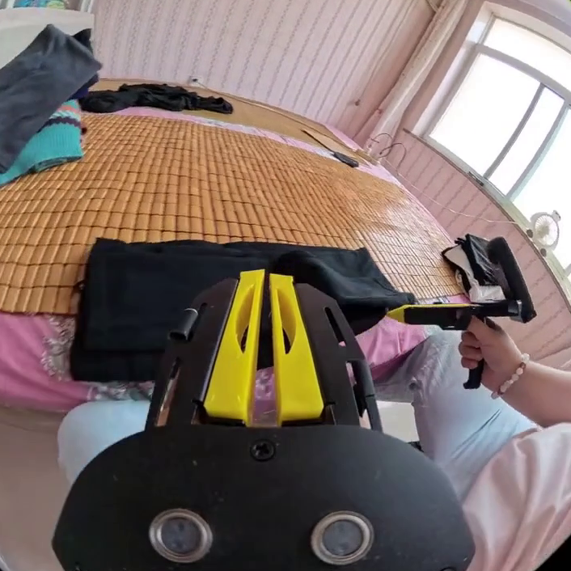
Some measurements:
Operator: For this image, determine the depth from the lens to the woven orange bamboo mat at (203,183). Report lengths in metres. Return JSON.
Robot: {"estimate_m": 0.508}
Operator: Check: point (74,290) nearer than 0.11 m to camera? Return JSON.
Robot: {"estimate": false}
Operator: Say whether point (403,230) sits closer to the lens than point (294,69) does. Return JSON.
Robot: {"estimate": true}
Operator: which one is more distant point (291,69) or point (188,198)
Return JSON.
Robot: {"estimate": "point (291,69)"}
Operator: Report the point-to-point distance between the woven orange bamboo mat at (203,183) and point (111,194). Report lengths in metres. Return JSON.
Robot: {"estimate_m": 0.227}
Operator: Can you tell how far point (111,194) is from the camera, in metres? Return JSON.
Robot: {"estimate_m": 0.356}
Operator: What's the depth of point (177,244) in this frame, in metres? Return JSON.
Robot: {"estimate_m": 0.334}
